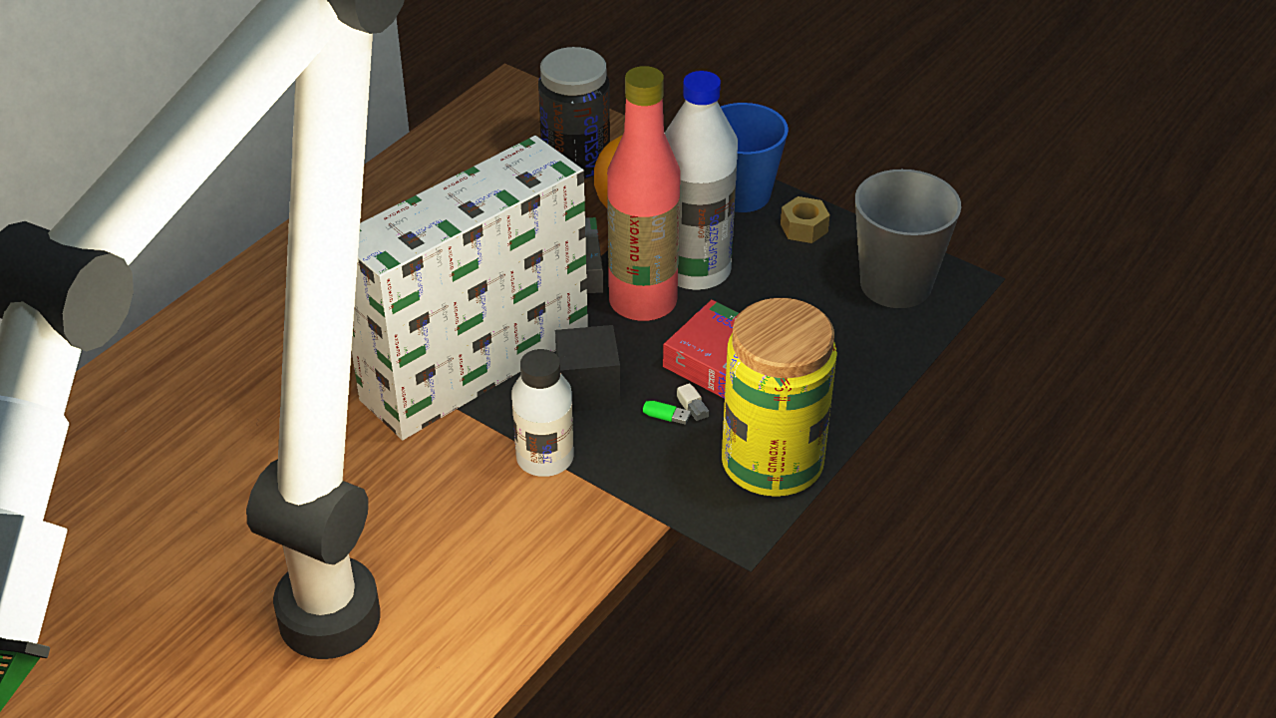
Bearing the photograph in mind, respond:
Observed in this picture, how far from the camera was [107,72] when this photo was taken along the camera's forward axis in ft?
4.968

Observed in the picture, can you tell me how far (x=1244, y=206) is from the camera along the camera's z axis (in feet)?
8.908

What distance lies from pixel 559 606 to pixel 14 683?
46.7 cm

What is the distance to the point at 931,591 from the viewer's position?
2.147 metres

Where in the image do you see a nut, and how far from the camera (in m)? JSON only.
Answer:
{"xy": [804, 219], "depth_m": 1.519}

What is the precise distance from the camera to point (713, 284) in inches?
58.33

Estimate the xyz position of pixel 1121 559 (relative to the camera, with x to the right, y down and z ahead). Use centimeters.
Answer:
(63.0, 26.2, 218.6)

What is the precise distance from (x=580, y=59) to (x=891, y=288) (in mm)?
360

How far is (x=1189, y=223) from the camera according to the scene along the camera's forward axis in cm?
268.4

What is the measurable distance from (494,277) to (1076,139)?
1780 millimetres

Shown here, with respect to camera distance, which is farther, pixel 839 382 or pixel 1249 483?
pixel 1249 483

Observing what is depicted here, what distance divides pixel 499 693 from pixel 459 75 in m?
1.963

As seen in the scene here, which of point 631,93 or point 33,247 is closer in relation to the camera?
point 33,247

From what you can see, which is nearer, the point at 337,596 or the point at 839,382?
the point at 337,596

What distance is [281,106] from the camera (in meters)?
1.727

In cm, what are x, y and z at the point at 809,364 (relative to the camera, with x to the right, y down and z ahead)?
(12.4, 0.4, 121.0)

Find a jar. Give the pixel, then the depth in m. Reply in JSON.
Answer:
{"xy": [575, 105], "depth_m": 1.529}

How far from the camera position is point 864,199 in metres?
1.447

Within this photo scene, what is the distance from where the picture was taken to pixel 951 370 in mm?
2440
